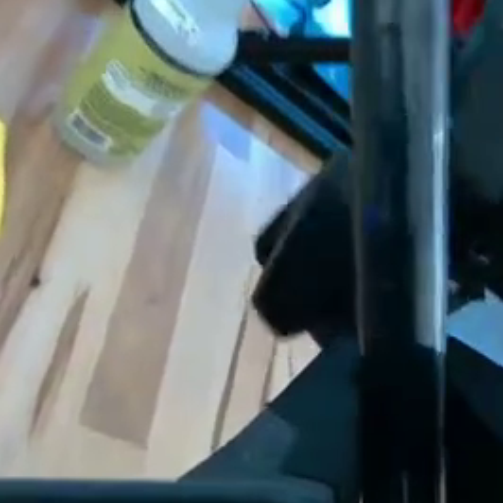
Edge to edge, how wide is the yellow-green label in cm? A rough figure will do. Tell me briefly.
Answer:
roughly 6 cm
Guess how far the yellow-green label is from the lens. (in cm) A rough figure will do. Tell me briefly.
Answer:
About 37 cm from the camera.
